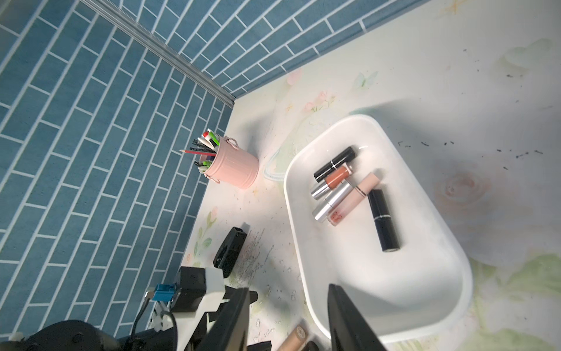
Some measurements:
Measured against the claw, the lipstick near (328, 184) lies right.
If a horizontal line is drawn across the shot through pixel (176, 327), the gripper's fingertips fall above it.
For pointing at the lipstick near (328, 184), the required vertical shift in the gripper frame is down.
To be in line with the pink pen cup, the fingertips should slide 120 mm left.
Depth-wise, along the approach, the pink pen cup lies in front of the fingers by 374 mm.
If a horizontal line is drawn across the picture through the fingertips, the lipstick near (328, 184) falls above it.
